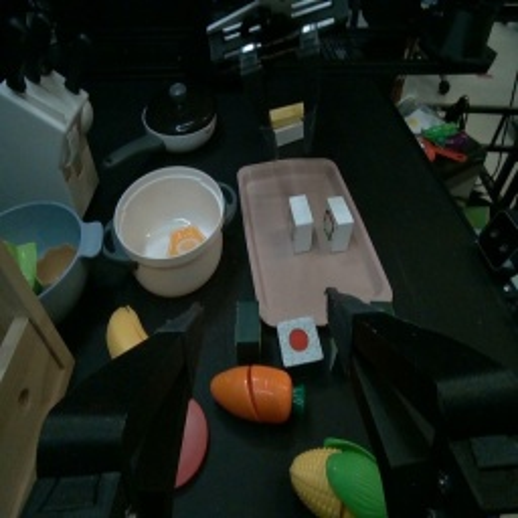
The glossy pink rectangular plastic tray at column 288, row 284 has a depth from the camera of 35.3 centimeters.
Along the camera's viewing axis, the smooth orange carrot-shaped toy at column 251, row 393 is 25.5 centimeters out.
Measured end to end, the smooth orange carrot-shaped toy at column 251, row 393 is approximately 7.5 centimeters.
